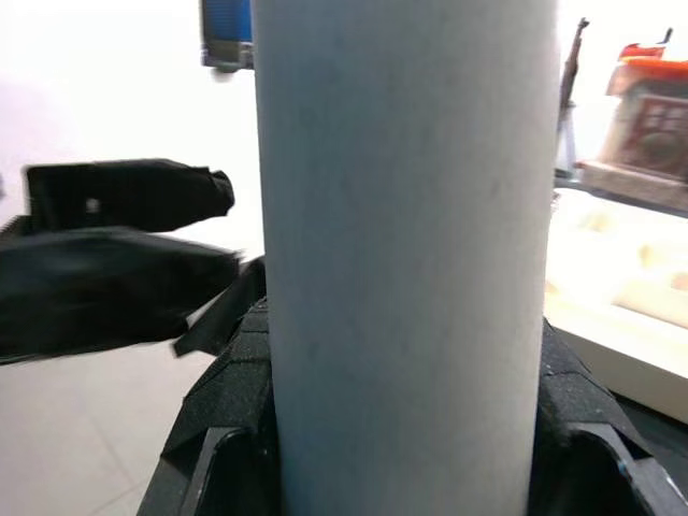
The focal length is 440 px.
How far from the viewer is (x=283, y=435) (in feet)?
0.203

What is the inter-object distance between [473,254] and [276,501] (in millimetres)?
46

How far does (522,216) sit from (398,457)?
34 millimetres

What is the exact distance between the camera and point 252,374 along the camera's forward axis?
68mm

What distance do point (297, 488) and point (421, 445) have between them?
2.0cm

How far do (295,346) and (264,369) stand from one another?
1.3 centimetres

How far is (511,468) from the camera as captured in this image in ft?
0.191

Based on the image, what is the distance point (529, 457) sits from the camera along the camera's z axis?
2.40 inches

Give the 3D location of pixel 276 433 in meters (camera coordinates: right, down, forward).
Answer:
(-0.010, 0.026, 0.063)

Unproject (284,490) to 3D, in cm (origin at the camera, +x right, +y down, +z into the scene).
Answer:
(-0.9, 3.5, 6.4)

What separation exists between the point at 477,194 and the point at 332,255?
0.019 metres

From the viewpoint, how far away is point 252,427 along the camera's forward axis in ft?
0.194

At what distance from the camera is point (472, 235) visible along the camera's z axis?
53mm

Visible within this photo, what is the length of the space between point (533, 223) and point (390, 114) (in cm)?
2.4

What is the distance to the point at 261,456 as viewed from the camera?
6.0cm

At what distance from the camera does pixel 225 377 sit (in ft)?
0.221

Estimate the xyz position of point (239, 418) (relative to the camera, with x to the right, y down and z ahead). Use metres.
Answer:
(-0.015, 0.023, 0.060)

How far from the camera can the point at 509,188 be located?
0.054 meters
